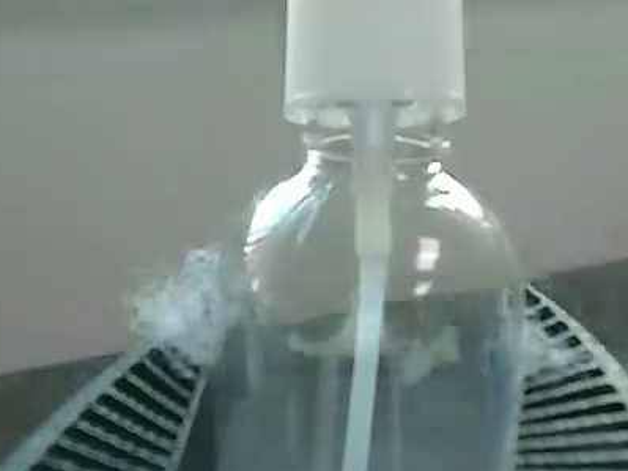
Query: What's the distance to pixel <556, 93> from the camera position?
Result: 489 mm.
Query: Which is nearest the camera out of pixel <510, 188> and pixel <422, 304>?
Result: Pixel <422, 304>.
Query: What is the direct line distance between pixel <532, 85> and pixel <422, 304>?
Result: 417 mm.
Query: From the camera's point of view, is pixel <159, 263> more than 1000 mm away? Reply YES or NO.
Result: NO.
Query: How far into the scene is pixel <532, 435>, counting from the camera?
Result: 94 mm.
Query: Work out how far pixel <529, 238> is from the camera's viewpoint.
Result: 528 mm.
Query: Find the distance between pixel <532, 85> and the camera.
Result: 480 mm.
